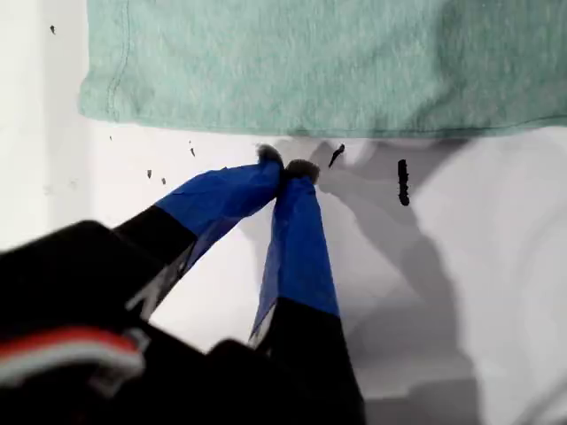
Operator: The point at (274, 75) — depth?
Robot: Looks like 5.7 in.
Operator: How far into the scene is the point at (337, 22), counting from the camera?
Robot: It's about 5.1 in away.
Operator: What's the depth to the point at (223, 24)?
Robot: Estimated at 5.9 in.
